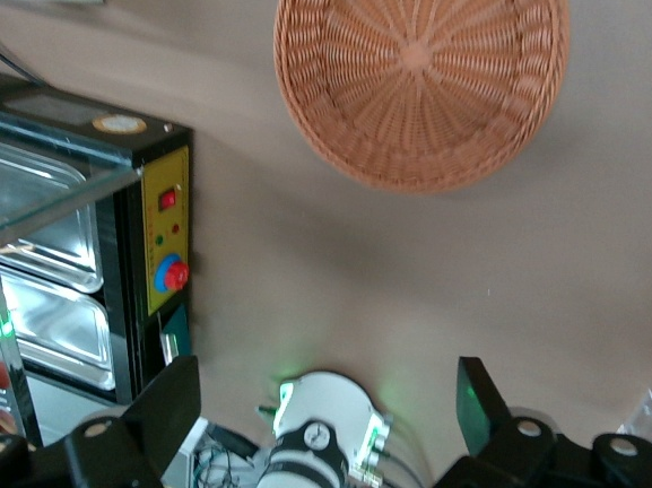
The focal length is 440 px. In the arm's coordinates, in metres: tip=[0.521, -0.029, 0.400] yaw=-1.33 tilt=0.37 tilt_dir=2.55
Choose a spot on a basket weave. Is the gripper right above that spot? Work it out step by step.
Basket weave: pixel (420, 55)
Spot straight below the gripper: (442, 138)
Gap right in the picture: about -0.029 m
Gap up in the picture: about 0.090 m
Picture right, in the arm's axes = (cos(yaw), sin(yaw)) = (cos(-1.33), sin(-1.33)) = (0.238, -0.971)
Picture up, in the arm's axes = (-sin(yaw), cos(yaw)) = (0.971, 0.238)
Move = gap right * picture right + gap up * picture up = -0.029 * (0.238, -0.971) + 0.090 * (0.971, 0.238) = (0.080, 0.050) m
Target = tip + move = (0.521, -0.029) + (0.080, 0.050) = (0.601, 0.021) m
Length of the move = sqrt(0.080^2 + 0.050^2) = 0.094 m
Lined up (within 0.02 m)? 0.094 >= 0.02, so no
